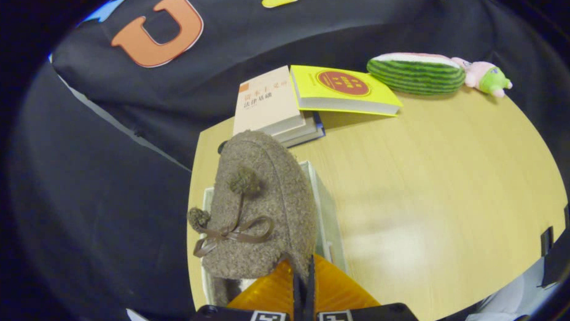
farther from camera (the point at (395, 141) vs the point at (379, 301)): the point at (395, 141)
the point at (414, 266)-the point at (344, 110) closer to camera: the point at (414, 266)
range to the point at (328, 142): 49 centimeters
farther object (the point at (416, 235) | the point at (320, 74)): the point at (320, 74)
